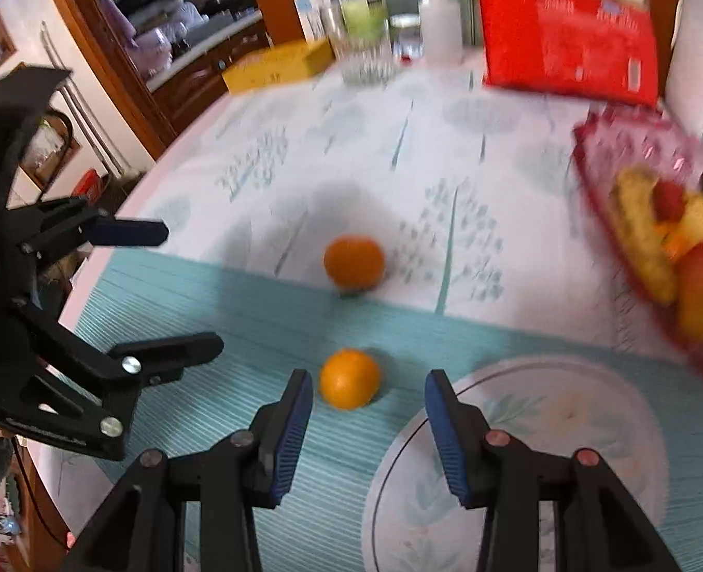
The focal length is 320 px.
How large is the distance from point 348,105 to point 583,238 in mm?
311

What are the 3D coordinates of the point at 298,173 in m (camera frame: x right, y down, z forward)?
(-0.053, -0.112, 0.302)

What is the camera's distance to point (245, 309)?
23.4 centimetres

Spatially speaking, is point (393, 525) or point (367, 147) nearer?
point (393, 525)

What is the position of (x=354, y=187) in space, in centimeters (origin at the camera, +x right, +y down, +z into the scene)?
(0.2, -8.7, 27.3)

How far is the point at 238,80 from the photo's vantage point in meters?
0.46

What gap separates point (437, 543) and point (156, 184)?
513 mm

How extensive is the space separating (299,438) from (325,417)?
0.304ft

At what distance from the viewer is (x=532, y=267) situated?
19.7cm

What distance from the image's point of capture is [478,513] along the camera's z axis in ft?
0.43

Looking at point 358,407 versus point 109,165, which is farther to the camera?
point 109,165

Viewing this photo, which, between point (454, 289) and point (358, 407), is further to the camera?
point (454, 289)

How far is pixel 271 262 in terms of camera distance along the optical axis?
0.25 m

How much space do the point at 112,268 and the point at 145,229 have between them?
0.759 feet

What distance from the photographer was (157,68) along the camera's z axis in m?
0.91

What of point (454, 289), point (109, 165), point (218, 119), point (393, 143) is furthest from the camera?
point (109, 165)

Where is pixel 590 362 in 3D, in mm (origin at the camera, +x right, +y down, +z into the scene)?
(151, 48, 155)

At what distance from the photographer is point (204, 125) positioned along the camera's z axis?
443 millimetres

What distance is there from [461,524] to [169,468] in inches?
5.98

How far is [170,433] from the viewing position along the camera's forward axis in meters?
0.20

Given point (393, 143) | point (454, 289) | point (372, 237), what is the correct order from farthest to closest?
point (393, 143), point (372, 237), point (454, 289)

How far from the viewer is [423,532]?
134 mm

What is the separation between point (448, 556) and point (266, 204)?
0.31 meters
